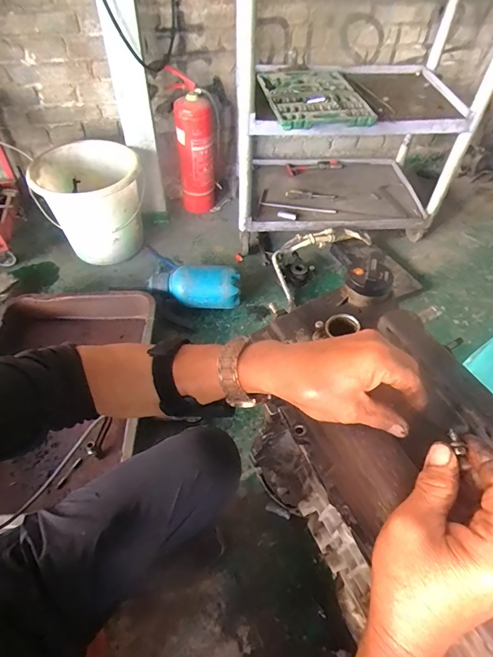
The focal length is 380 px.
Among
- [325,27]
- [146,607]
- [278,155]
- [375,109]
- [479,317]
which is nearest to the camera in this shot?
[146,607]

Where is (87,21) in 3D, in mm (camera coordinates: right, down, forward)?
(-462, -893, 1113)

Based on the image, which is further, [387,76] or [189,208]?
[189,208]

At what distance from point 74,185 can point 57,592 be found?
4.027 feet

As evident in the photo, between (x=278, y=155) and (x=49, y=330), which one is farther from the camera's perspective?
(x=278, y=155)

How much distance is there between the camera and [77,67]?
1213 millimetres

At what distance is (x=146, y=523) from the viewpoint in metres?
0.469

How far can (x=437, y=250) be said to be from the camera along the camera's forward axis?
4.470 ft

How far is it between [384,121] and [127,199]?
2.516 ft

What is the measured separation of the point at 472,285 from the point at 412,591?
1.286 meters

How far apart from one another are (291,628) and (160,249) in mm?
1178

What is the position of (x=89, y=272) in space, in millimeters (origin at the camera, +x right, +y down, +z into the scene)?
(-535, -191, 1307)

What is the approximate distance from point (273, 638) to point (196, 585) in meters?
0.168

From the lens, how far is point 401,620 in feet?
0.719

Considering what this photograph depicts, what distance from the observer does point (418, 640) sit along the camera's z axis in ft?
0.711

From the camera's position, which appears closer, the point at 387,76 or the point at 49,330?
the point at 49,330

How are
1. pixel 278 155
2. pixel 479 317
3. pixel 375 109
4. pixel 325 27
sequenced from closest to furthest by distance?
pixel 375 109
pixel 479 317
pixel 325 27
pixel 278 155

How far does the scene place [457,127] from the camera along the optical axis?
1093 mm

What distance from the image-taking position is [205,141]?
4.400ft

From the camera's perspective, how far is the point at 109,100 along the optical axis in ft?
4.118

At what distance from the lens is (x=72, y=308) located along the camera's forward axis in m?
1.099

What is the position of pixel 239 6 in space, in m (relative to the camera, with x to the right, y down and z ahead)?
(-0.022, -1.011, 1.200)

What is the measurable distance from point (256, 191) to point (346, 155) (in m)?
0.525
